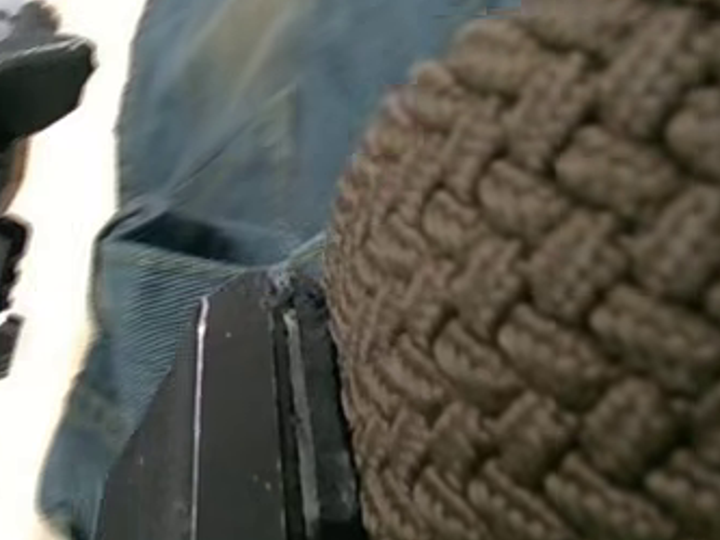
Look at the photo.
**what depth is the point at (541, 22) at
A rough figure will do.**
6 cm

**I'd like the distance from the camera to the point at (137, 63). A rough figure will do.**
42 cm

**From the camera, how far is the point at (362, 277)? A rough figure will do.**
7 cm

**How far away does the point at (308, 478) sit from the point where this was shot? A rough figure will do.**
6 cm

**How far does the camera sit from the point at (247, 353)? A rough figure will do.**
7 cm

**does the camera sit more than 3 cm from the point at (377, 357)**
Yep

**Distance of the point at (407, 219) from the lens? A rough figure will do.**
6 cm

